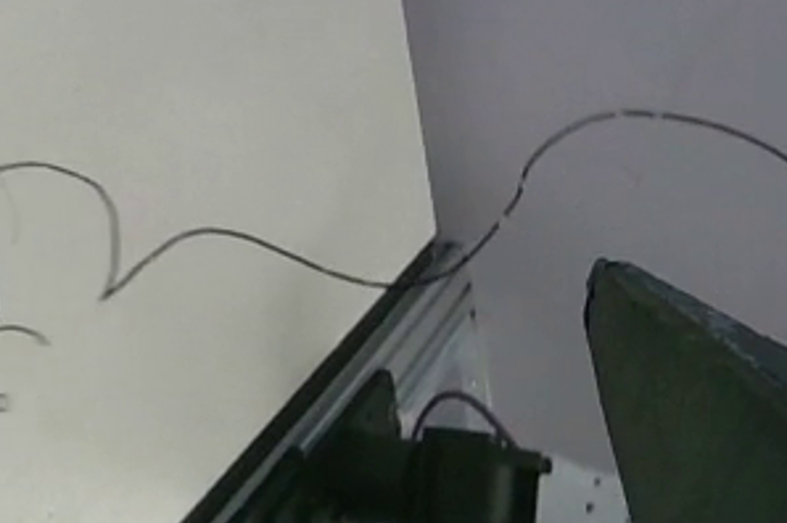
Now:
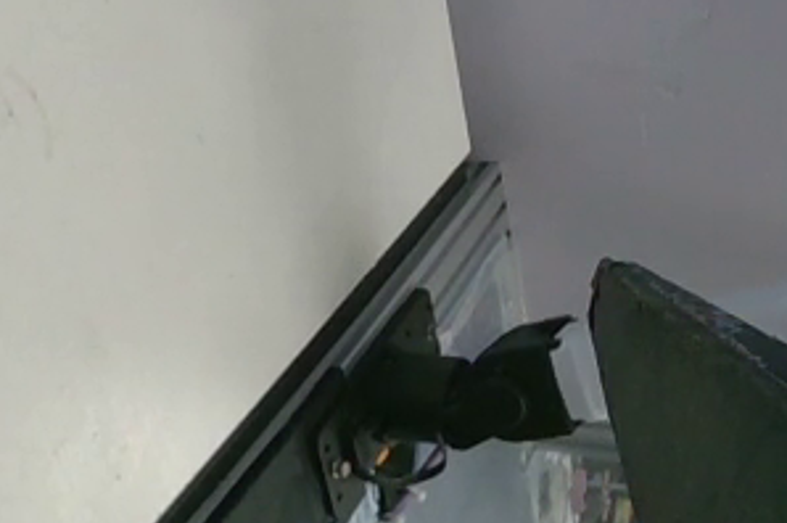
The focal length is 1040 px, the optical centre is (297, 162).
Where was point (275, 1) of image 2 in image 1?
[244, 89]
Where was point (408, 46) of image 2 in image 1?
[375, 131]
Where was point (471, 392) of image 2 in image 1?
[431, 476]
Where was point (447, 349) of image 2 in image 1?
[408, 432]
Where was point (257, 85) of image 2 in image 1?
[224, 171]
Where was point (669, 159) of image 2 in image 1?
[629, 246]
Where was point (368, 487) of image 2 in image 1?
out of view
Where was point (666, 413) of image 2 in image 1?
on the gripper
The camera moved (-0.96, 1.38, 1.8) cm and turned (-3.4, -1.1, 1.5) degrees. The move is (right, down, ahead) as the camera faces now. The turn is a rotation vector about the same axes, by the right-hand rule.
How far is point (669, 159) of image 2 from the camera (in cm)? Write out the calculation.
Match in image 1: (629, 246)
Lens distortion: small
With the camera's turn undone = (629, 246) rotated by (3.4, 1.1, -1.5) degrees = (651, 175)
Parallax in x = 651 - 669 = -18 px
Pixels from centre = 651 - 297 = 354 px
Depth = (focal length * move right - pixels from centre * move ahead) / parallax = (1040 * (-0.96) - 354 * 1.8) / (-18) = (-998.4 - 637.2) / (-18) = -1635.6 / (-18) = 90.9 cm
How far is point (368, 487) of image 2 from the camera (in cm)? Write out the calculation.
Match in image 1: out of view, so can't triangulate
Depth ≈ 74.2 cm
